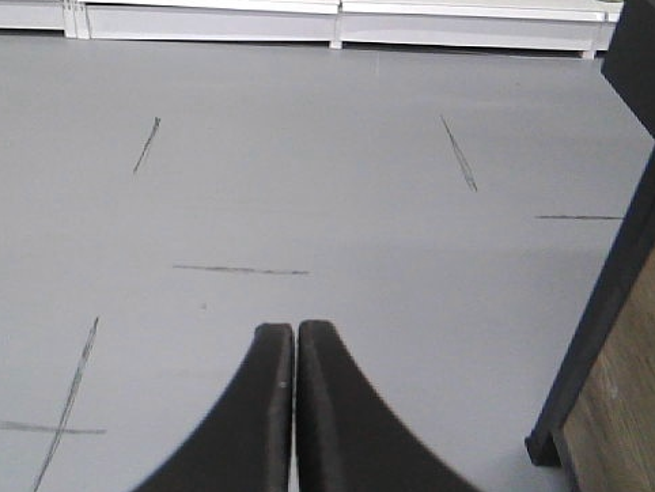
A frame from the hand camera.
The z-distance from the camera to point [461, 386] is 1.28 m.
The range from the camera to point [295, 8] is 2.30 m.
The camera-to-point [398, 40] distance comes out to 2.41 m.
